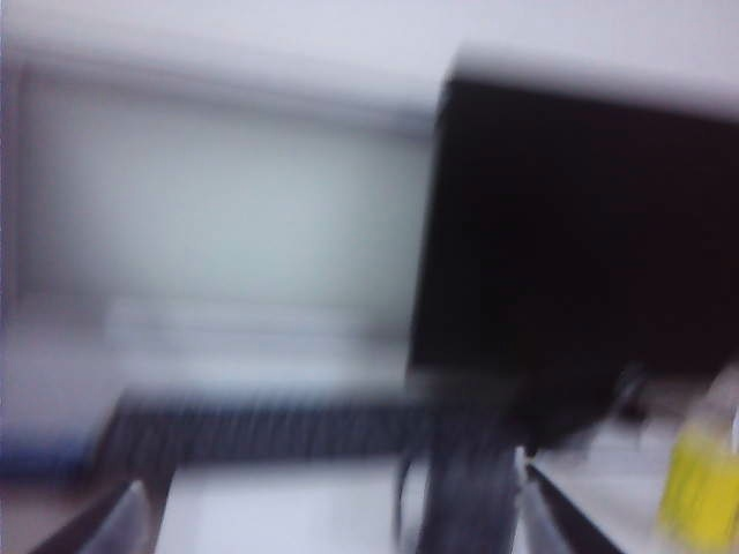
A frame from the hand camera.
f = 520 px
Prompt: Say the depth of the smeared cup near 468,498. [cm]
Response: About 38.1 centimetres.

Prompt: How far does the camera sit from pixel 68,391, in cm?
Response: Roughly 58.1 centimetres from the viewpoint.

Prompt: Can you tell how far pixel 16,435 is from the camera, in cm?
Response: Close to 56.1 centimetres.

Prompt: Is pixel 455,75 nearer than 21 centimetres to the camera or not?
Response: No.

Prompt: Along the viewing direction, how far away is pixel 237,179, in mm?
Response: Pixel 237,179 sits about 593 millimetres away.

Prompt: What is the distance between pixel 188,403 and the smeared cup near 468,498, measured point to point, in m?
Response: The distance is about 0.344 metres.

